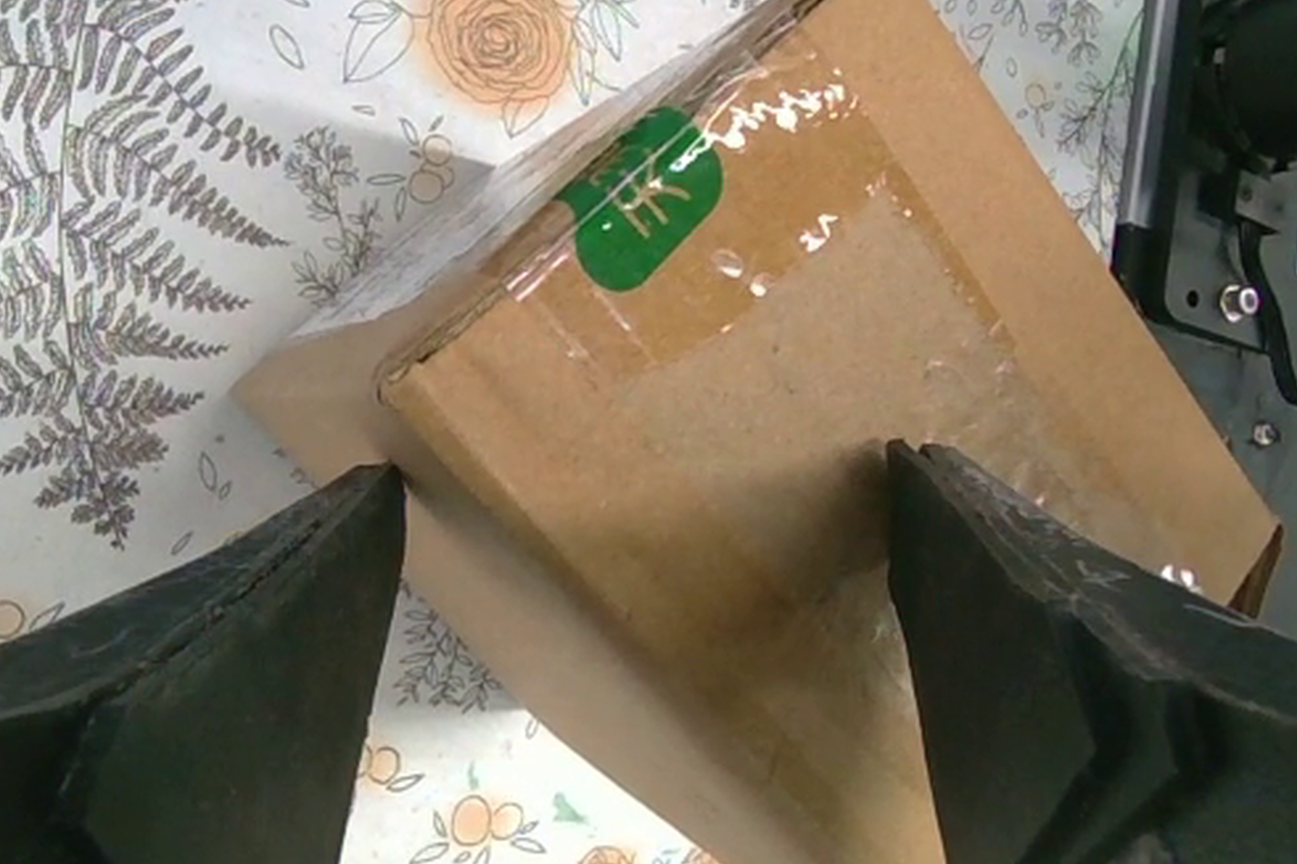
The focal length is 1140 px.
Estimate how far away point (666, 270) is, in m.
0.135
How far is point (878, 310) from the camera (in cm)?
14.8
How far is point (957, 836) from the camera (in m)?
0.115
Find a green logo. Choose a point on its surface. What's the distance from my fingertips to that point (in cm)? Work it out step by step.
Where the fingertips would meet: pixel (649, 475), depth ~ 14.9 cm
Green logo: pixel (640, 199), depth ~ 13.4 cm
Forward = object depth - fingertip depth = 13.4 - 14.9 = -1.5 cm
Right of the fingertips ~ -0.1 cm
Down from the fingertips ~ -3.4 cm
Distance = sqrt(forward**2 + right**2 + down**2) = sqrt((-1.5)**2 + (-0.1)**2 + (-3.4)**2) = 3.7 cm
